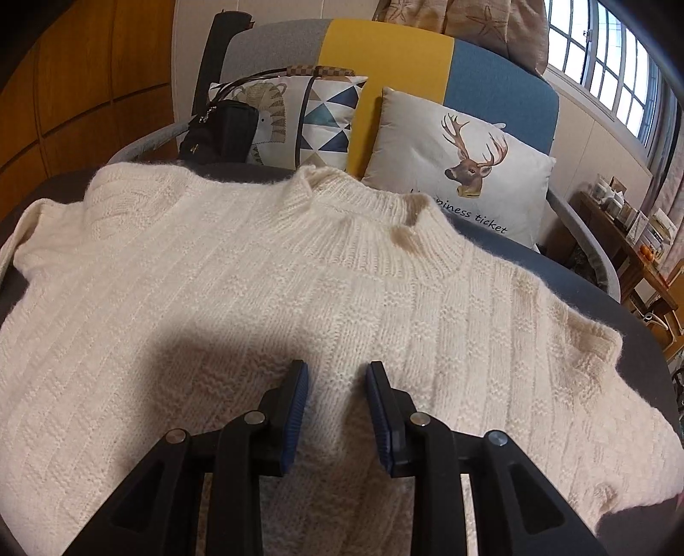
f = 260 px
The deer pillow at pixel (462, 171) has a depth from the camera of 518 millimeters.
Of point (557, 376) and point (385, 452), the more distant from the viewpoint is point (557, 376).
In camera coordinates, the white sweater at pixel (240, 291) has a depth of 150 millimeters.
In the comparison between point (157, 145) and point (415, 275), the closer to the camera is point (415, 275).
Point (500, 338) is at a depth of 149 millimeters.
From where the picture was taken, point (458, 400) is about 120 millimeters away.
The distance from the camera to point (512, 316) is 160 millimeters.
